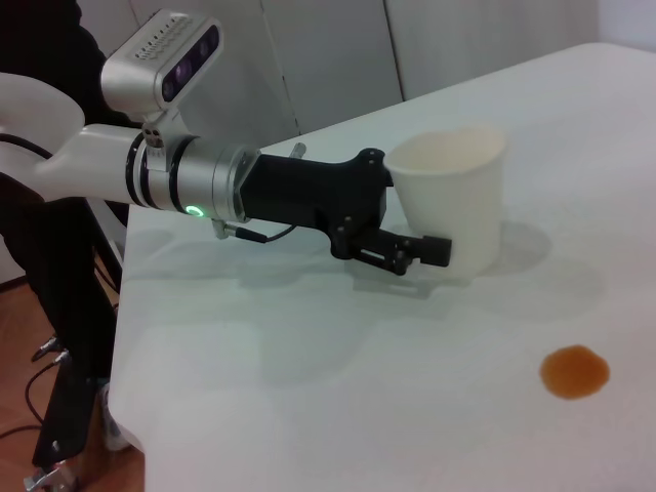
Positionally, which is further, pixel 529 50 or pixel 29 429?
pixel 29 429

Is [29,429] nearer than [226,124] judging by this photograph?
Yes

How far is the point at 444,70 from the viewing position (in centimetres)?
171.9

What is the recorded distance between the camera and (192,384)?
1.232 feet

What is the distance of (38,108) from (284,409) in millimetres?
255

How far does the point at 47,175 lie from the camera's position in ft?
1.34

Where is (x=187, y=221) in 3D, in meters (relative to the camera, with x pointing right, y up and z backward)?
(-0.140, 0.025, -0.588)

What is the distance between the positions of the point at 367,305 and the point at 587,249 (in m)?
0.15

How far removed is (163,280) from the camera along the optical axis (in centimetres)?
49.9

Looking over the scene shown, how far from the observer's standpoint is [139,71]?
0.34m

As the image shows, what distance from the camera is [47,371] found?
5.726ft

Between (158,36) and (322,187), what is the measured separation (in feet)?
0.42

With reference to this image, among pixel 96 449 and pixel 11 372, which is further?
pixel 11 372

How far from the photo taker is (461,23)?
1.54m

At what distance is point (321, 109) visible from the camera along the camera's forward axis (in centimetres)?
208.2

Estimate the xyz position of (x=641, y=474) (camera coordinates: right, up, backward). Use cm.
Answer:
(12.6, -9.3, -25.8)

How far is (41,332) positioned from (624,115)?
1861 mm

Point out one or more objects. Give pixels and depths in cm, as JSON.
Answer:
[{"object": "dark stand", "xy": [62, 411], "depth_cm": 146.3}, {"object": "stain", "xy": [574, 372], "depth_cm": 31.5}]
